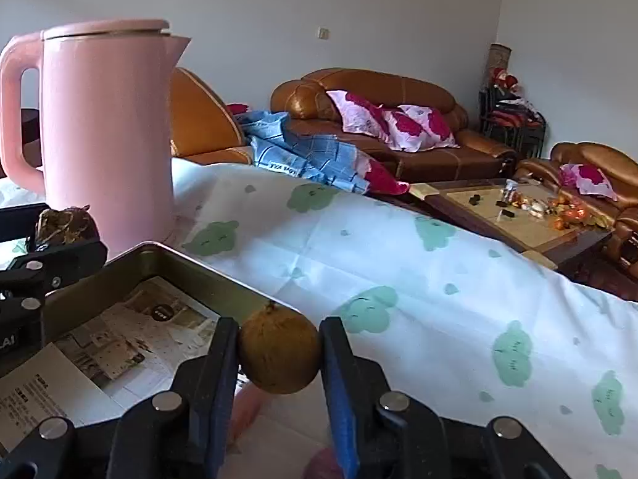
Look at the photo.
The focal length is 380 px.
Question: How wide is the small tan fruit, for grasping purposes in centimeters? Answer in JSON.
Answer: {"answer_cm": 2.7}

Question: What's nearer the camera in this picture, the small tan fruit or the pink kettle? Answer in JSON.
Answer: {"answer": "small tan fruit"}

